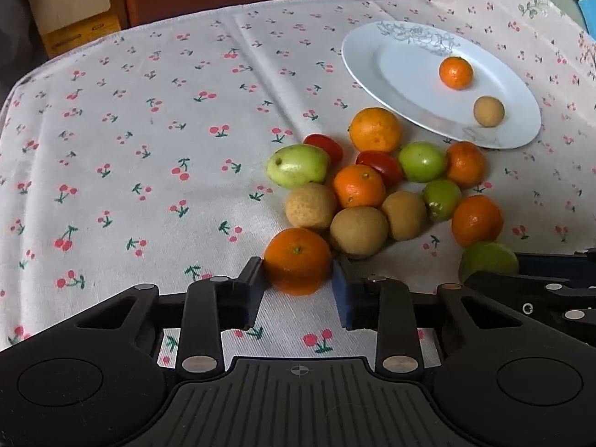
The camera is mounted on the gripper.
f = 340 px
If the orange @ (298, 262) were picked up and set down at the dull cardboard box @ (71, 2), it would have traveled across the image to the left.
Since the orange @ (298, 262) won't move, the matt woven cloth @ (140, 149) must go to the right in the image to meet it.
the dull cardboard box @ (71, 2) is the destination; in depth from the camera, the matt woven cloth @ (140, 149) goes farther
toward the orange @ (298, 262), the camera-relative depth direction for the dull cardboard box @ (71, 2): closer
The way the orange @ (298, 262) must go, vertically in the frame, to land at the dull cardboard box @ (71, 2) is up.
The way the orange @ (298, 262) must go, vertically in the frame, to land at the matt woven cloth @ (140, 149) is up.
